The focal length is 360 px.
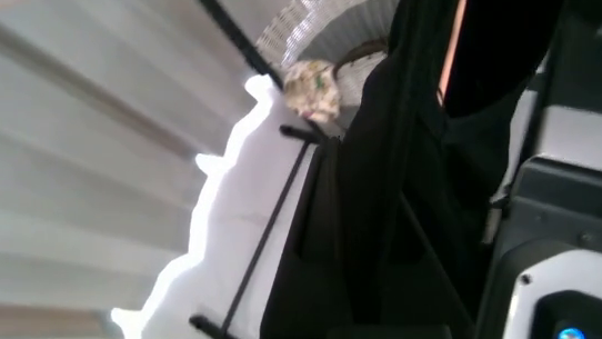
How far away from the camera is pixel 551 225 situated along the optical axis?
0.305m

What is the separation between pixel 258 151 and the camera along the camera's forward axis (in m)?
1.398

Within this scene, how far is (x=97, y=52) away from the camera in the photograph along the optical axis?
0.961 meters

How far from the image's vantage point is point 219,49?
124.9 centimetres

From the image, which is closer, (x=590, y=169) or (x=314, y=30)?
(x=590, y=169)

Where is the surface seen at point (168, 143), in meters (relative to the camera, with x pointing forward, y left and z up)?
(1.224, 0.443, 0.086)

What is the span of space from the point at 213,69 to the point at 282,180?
460 millimetres

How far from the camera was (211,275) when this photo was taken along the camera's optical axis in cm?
127.5

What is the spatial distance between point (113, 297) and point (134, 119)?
0.589 metres

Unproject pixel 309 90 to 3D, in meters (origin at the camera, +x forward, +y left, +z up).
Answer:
(0.810, -0.019, 0.177)

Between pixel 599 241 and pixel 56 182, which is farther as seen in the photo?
pixel 56 182

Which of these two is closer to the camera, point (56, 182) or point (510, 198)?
point (510, 198)

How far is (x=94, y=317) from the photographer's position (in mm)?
1189

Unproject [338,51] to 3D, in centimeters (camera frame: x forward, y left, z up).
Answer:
(113.0, -11.8, 37.1)

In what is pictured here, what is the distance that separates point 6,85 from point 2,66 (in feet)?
0.136

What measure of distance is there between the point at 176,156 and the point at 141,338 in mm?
641

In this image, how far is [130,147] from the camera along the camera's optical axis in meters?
1.109

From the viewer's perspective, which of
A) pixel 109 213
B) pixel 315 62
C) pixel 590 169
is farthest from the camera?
pixel 109 213

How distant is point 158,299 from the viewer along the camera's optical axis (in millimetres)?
1312

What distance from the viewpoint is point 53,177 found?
3.128ft

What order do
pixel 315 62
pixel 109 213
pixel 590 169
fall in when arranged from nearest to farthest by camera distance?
pixel 590 169
pixel 315 62
pixel 109 213

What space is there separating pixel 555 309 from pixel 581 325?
0.021 m

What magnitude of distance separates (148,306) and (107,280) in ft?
0.724
